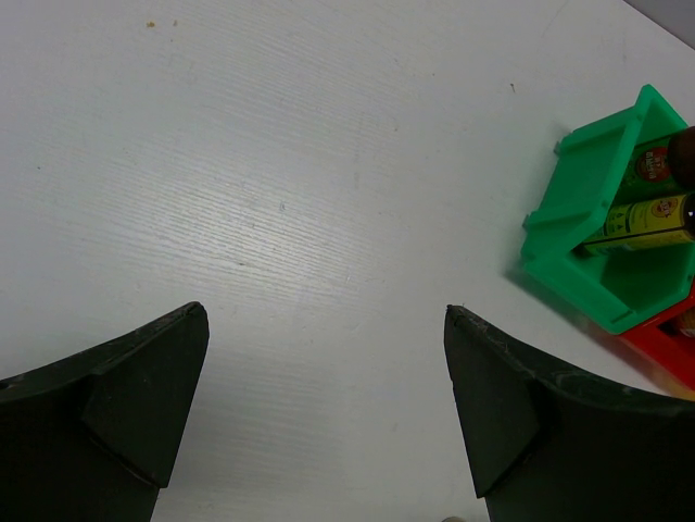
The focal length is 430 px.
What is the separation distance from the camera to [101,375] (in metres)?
0.085

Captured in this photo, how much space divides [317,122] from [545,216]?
0.214 m

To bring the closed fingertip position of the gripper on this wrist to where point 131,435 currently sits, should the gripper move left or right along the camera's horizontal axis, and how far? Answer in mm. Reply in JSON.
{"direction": "left", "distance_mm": 42}

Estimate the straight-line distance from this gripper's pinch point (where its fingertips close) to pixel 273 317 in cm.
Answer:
16.2

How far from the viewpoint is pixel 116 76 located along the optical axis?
281mm

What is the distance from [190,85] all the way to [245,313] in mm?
165

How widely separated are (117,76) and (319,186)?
155 millimetres

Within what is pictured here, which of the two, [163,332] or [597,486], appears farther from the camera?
[163,332]

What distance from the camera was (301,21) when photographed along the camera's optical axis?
0.332 metres

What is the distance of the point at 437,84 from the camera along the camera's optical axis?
37.4 cm

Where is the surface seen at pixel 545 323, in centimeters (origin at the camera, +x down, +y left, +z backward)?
(5.4, -19.3, -39.6)

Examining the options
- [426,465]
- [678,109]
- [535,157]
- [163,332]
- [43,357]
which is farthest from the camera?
[678,109]

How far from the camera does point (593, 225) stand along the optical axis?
0.324 metres

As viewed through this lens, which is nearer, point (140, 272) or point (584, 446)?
point (584, 446)

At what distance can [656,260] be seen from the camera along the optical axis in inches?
15.23

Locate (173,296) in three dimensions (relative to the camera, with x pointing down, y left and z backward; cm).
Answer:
(2.1, 11.0, -28.2)

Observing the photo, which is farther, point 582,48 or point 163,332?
point 582,48

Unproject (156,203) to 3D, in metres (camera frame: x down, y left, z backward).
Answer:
(-0.041, 0.122, -0.283)

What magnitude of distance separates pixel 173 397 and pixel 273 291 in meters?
0.188

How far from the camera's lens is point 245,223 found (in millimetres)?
304

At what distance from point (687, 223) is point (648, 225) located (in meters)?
0.027

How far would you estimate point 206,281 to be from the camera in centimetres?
29.1

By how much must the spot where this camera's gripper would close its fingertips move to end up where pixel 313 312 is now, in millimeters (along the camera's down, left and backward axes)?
(18, 14, -167)

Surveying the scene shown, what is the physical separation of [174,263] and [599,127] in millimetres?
377

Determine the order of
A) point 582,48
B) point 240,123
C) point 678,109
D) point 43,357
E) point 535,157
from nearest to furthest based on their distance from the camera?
point 43,357
point 240,123
point 535,157
point 582,48
point 678,109

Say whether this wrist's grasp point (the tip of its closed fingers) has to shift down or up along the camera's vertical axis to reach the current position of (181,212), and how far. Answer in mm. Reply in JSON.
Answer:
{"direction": "up", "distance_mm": 52}

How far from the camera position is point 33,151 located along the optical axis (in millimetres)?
260
